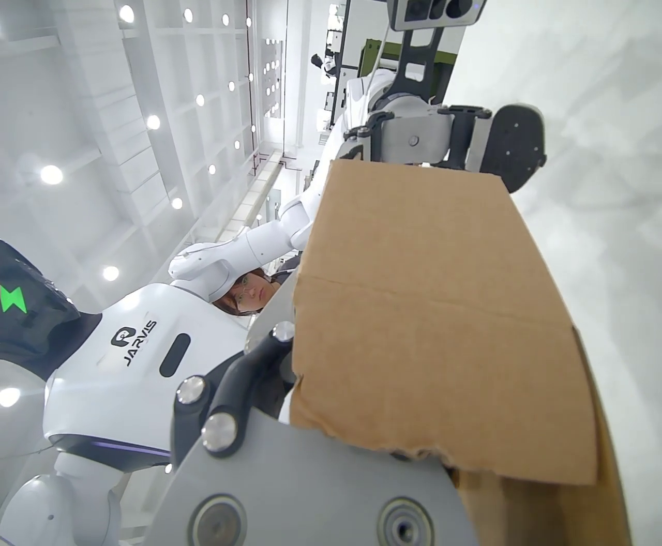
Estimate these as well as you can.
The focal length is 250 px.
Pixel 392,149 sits 20.7 centimetres from the camera.
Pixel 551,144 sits 24.8 centimetres from the camera.
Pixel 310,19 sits 519.0 centimetres from the camera.
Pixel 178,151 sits 445.1 centimetres from the camera.
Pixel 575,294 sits 20.9 centimetres from the camera.
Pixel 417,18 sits 16.6 centimetres from the camera.
